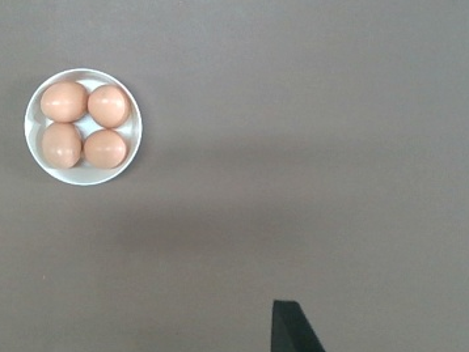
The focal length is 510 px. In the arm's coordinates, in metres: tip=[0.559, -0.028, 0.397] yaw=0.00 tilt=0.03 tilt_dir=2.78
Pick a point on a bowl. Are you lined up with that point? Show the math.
Bowl: at (81, 174)
Where the gripper would land: (158, 143)
Gap right in the image ≈ -0.079 m
Gap up in the image ≈ -0.026 m
Image right, in the arm's axes = (cos(yaw), sin(yaw)) = (cos(0.00), sin(0.00)) = (1.000, 0.000)
Image up, in the arm's axes = (-sin(yaw), cos(yaw)) = (0.000, 1.000)
Move = gap right · image right + gap up · image up = -0.079 · (1.000, 0.000) + (-0.026) · (0.000, 1.000) = (-0.079, -0.026) m
Target = tip + move = (0.559, -0.028) + (-0.079, -0.026) = (0.480, -0.054) m
Distance to move = √((-0.079)² + (-0.026)²) = 0.083 m
Lined up (within 0.02 m)? 0.083 ≥ 0.02, so no
